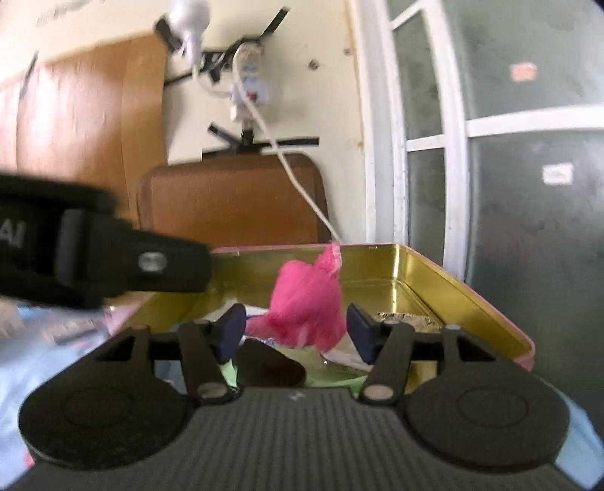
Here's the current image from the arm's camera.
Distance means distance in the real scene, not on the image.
Measured point to point, the spot at (337, 205) and the spot at (502, 91) are 0.400m apart.
Relative to the camera, the open tin box seen at (433, 272) sits at a depth of 0.301m.
Looking at the spot at (437, 226) and the spot at (502, 91), the camera sits closer to the spot at (502, 91).
The estimated depth of the spot at (268, 166) from the camera is 0.507m.
The scene depth at the spot at (337, 205) is 0.581m.
Relative to the camera, the spot at (330, 51) sits at a depth of 0.514m.
The scene depth at the spot at (74, 98) is 0.392m.
